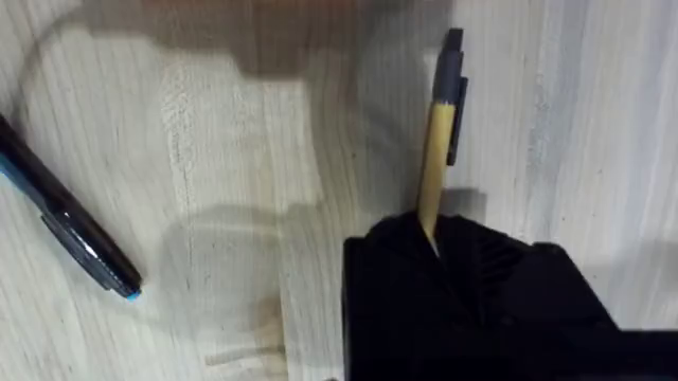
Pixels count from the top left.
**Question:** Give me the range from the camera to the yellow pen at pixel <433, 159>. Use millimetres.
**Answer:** 201mm

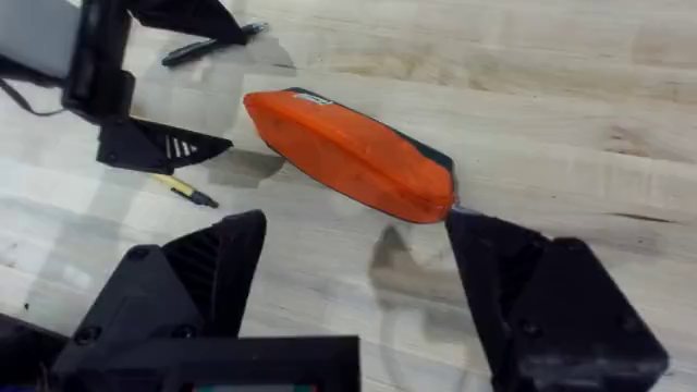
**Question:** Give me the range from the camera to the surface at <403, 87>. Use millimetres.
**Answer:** 440mm

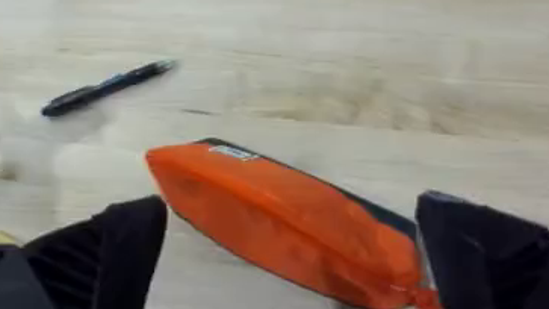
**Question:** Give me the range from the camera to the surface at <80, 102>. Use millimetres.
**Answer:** 559mm

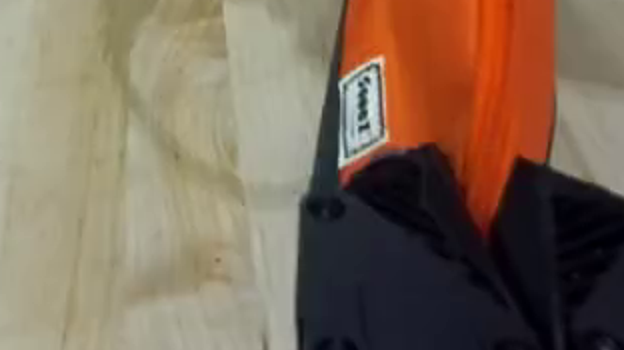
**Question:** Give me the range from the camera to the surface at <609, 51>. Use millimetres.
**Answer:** 335mm

